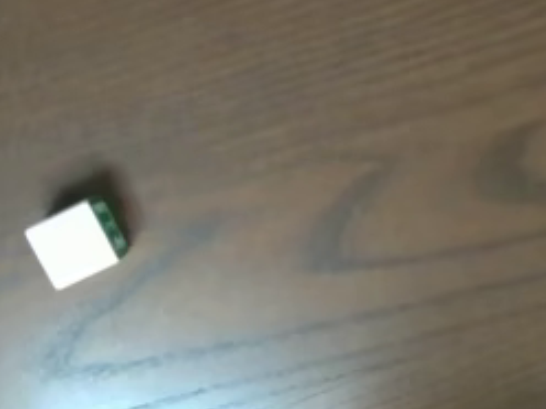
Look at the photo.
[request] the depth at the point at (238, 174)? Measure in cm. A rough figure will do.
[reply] About 34 cm from the camera.
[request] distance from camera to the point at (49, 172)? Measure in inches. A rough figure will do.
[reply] I'd say 14 in.
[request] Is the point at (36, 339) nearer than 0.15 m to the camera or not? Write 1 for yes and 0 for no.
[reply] 0
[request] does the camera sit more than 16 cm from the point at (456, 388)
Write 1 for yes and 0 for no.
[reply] 1
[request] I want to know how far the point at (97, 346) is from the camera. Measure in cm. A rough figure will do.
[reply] The depth is 35 cm.
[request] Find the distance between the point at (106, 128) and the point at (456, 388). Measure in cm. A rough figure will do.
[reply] I'd say 21 cm.
